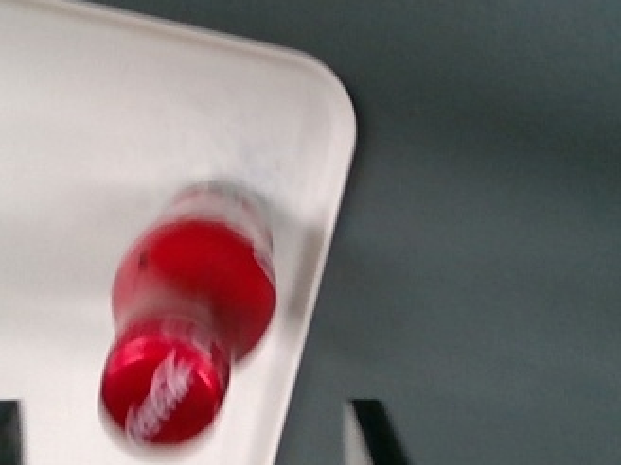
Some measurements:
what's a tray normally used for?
It's used for holding or carrying items together.
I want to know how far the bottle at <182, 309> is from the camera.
18.5 cm
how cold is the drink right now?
Can't tell its temperature from a photo.
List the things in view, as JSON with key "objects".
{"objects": ["bottle with red cap", "white tray", "dark grey surface", "gripper fingers"]}
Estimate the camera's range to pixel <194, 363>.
16.7 cm
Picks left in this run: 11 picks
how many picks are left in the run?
11 picks
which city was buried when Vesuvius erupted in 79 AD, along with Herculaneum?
Pompeii was buried in that eruption.
